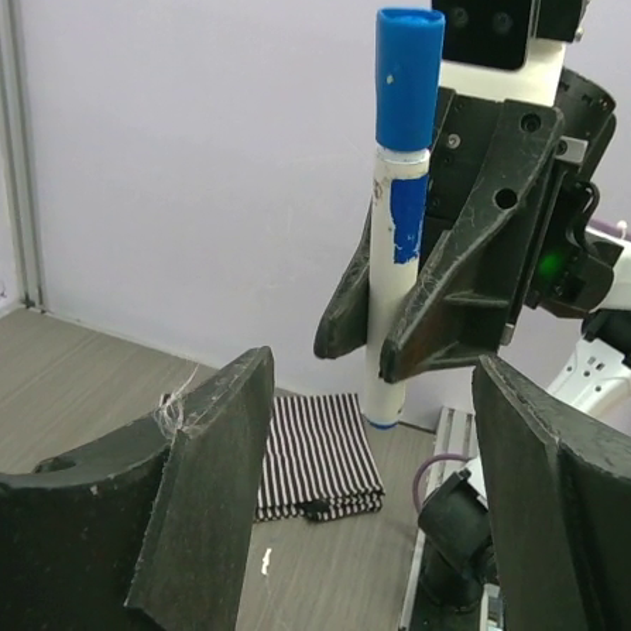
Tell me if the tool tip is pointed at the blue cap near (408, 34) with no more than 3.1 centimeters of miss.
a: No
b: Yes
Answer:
a: No
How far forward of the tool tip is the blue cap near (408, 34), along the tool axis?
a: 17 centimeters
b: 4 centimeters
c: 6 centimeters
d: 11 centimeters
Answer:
b: 4 centimeters
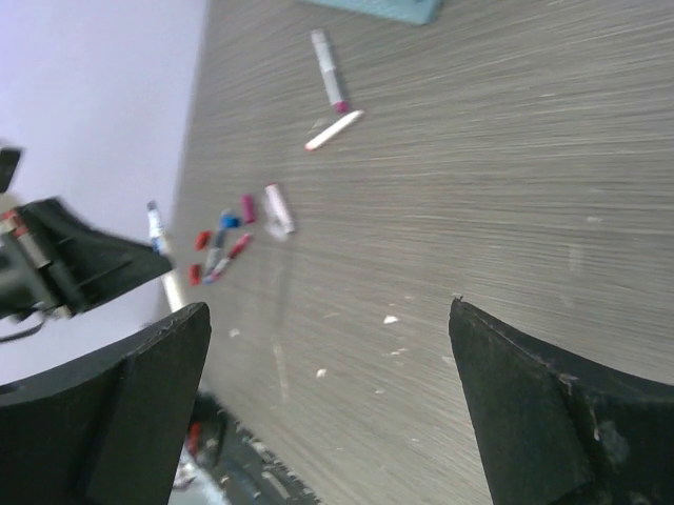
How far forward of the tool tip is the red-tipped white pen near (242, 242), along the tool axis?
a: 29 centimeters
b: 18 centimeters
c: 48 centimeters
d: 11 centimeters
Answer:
a: 29 centimeters
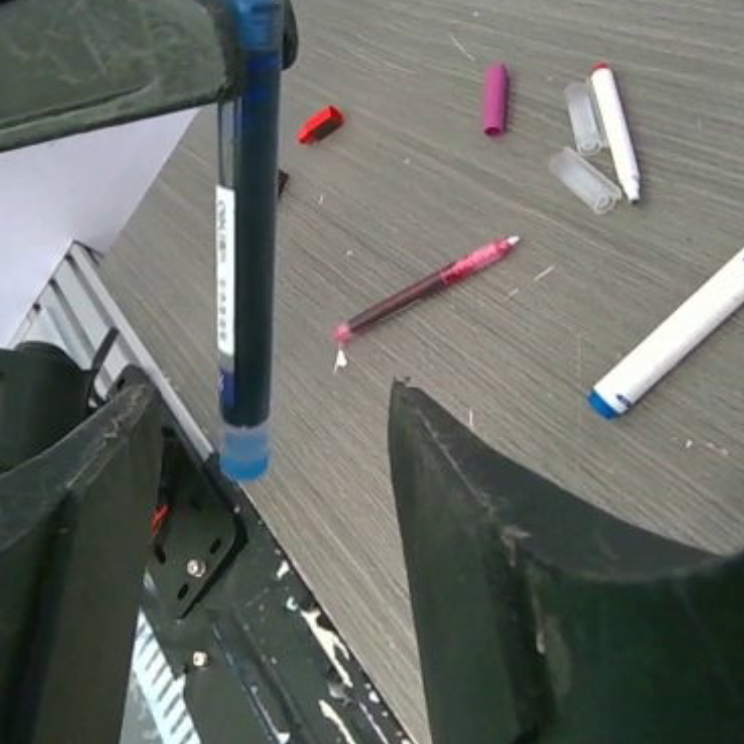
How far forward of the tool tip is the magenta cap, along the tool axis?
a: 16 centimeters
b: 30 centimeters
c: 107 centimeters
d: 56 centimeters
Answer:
b: 30 centimeters
